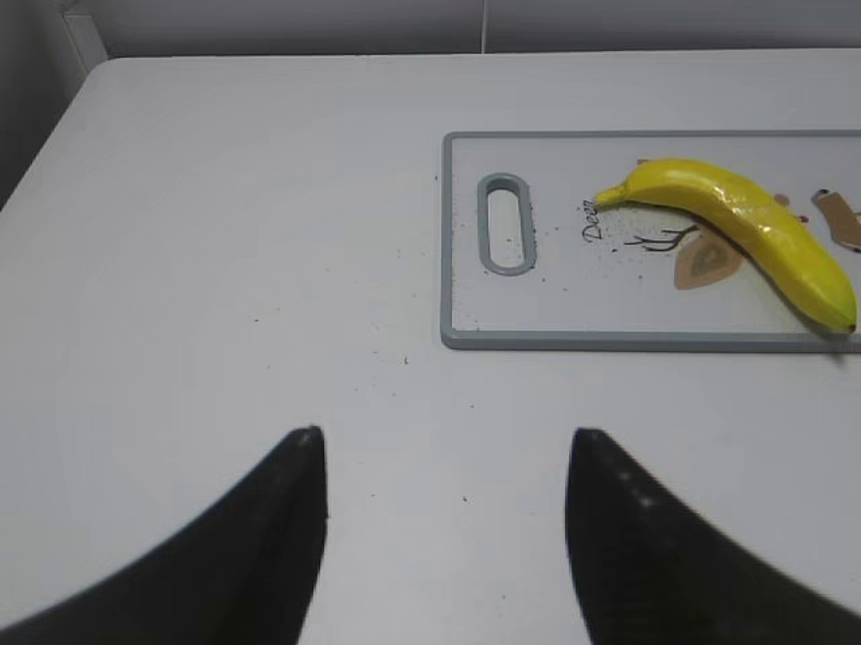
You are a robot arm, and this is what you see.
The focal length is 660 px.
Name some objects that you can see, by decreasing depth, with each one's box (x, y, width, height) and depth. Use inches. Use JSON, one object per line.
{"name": "yellow banana", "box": [595, 159, 262, 174], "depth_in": 17.7}
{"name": "gray cutting board", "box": [441, 132, 420, 220], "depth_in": 17.4}

